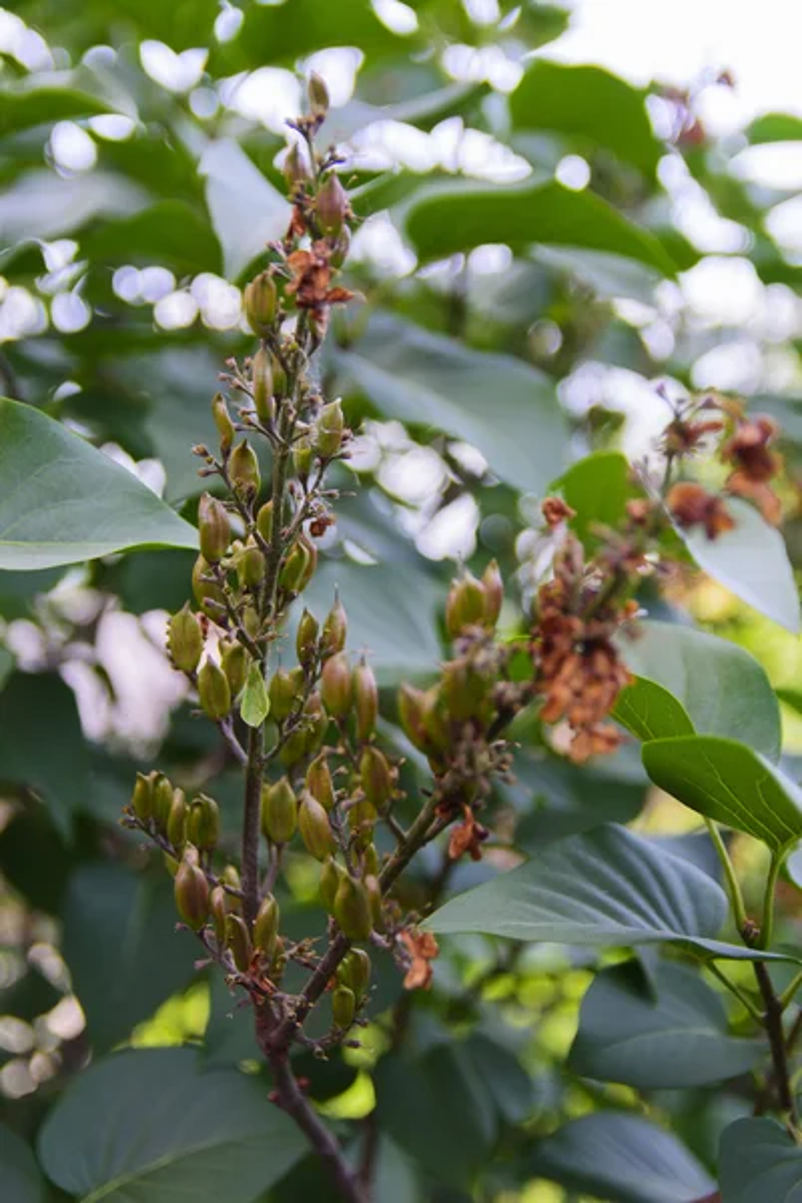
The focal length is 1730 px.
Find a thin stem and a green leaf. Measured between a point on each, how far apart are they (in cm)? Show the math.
Thin stem: pixel (728, 877), depth ≈ 32.0 cm
Green leaf: pixel (598, 897), depth ≈ 30.4 cm
Offset across the image ≈ 2.6 cm
Depth offset = 32.0 - 30.4 = 1.6 cm
Total distance = sqrt(offset across the image^2 + depth offset^2) = sqrt(2.6^2 + 1.6^2) = 3.1 cm
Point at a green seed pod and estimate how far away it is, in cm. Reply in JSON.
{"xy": [365, 700], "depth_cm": 27.5}
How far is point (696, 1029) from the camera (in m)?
0.361
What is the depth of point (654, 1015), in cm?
36.0
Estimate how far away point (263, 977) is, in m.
0.272
